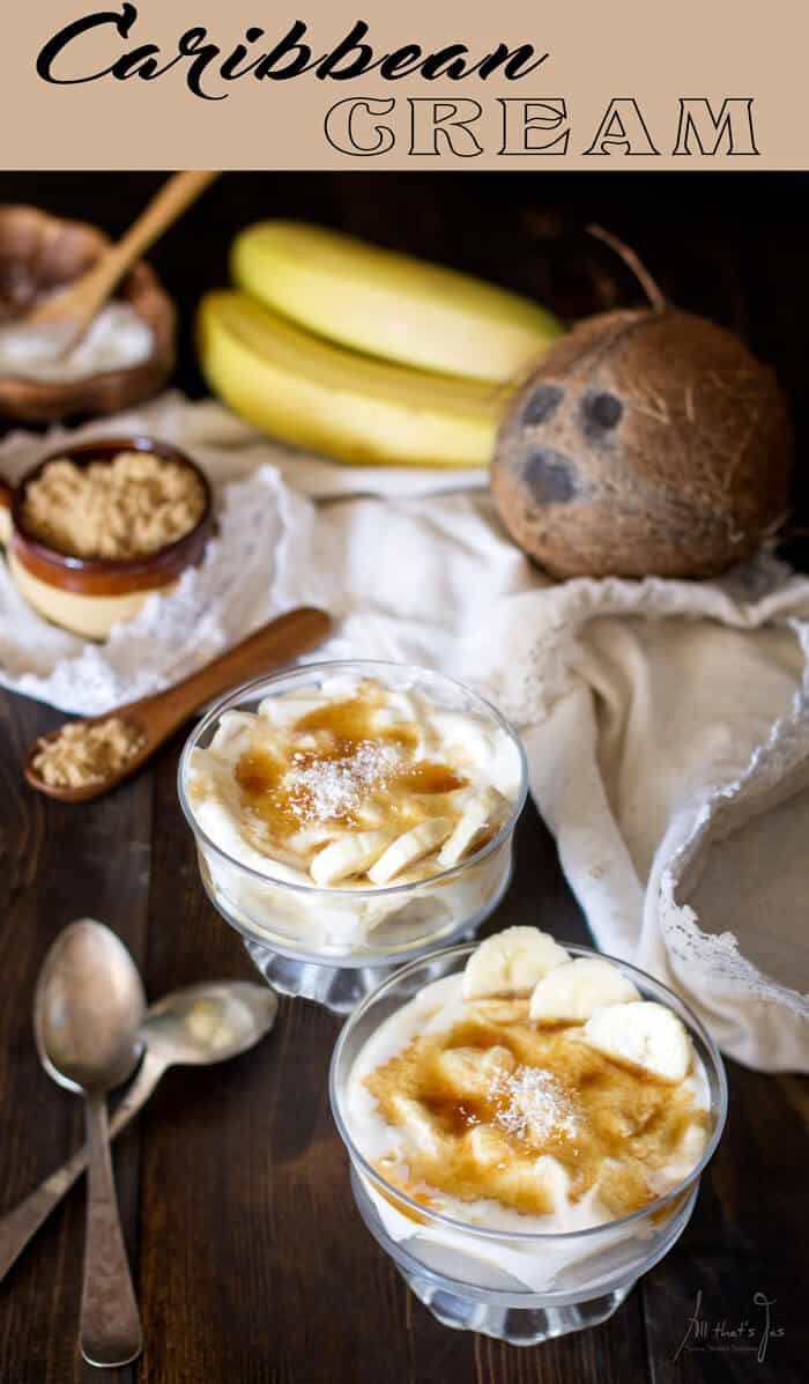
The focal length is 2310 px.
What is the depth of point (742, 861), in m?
0.704
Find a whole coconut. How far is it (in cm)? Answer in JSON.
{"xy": [645, 449], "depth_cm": 78.8}
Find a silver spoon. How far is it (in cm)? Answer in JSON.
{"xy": [96, 1067], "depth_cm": 68.3}
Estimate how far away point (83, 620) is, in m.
0.813
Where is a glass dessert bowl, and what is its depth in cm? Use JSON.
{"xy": [526, 1131], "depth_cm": 60.7}
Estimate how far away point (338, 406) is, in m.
0.882
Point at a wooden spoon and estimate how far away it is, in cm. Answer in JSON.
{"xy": [195, 695], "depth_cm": 78.6}
